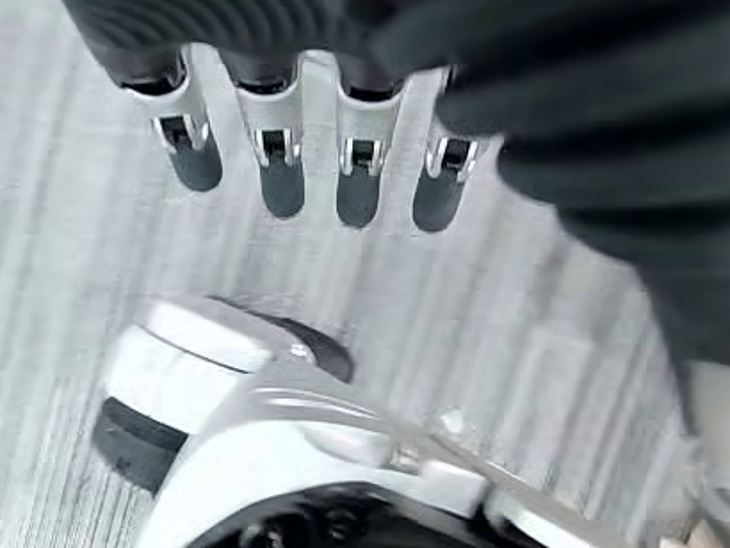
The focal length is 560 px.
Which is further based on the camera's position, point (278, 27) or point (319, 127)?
point (319, 127)

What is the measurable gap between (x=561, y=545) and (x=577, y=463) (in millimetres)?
592

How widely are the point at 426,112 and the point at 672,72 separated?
1.790 feet

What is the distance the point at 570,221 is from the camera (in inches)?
4.17

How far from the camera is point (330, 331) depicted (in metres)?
0.595

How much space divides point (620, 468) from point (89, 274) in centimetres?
61.9

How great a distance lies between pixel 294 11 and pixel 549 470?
64.8 centimetres

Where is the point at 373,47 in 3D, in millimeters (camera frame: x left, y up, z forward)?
(-1, 24, 66)

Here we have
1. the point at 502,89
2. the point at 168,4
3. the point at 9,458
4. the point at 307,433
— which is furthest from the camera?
the point at 9,458

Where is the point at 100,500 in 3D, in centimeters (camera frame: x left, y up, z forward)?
(28.9, -24.7, 56.2)

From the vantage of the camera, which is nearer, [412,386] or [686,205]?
[686,205]

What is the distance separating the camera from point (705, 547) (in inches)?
25.40

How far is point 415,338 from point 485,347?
0.077m

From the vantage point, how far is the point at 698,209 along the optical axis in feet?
0.331

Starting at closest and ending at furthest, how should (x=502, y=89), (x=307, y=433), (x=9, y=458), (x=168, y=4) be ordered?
(x=168, y=4), (x=502, y=89), (x=307, y=433), (x=9, y=458)

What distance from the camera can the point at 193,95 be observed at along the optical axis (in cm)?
12.7

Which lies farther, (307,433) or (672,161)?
(307,433)

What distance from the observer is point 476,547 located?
0.325 feet

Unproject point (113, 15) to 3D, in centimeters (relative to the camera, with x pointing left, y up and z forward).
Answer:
(3.2, 3.3, 7.4)

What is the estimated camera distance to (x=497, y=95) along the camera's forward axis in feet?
0.305

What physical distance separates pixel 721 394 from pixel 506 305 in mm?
491

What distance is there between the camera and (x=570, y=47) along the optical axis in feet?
0.284

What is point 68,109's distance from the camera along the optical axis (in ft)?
1.839
